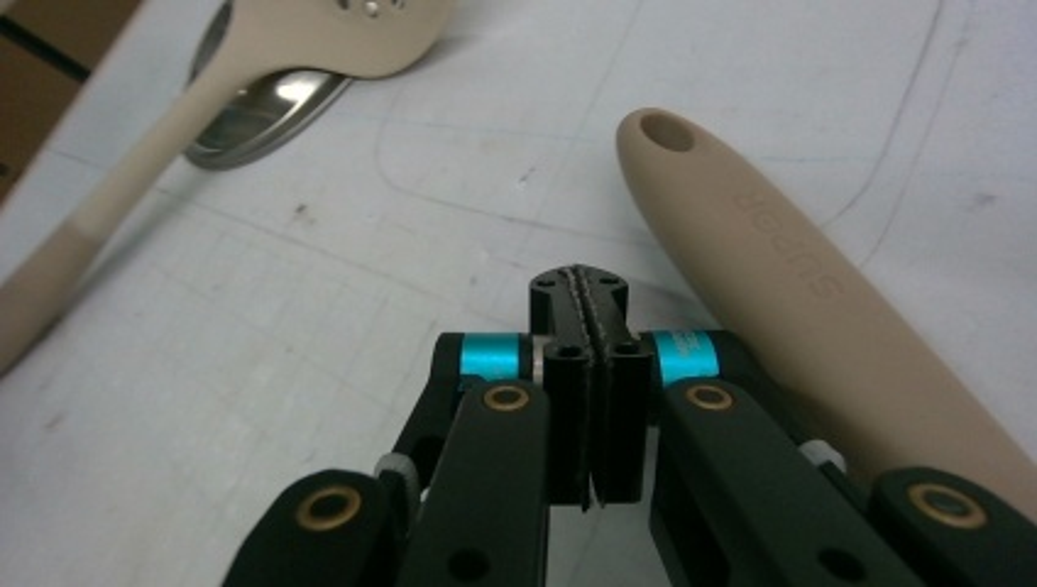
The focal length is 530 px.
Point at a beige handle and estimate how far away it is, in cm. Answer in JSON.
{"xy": [786, 294], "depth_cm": 7.1}
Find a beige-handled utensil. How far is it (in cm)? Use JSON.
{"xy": [355, 37], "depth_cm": 18.9}
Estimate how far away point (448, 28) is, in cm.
18.3
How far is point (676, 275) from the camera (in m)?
0.11
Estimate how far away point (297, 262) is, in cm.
17.2
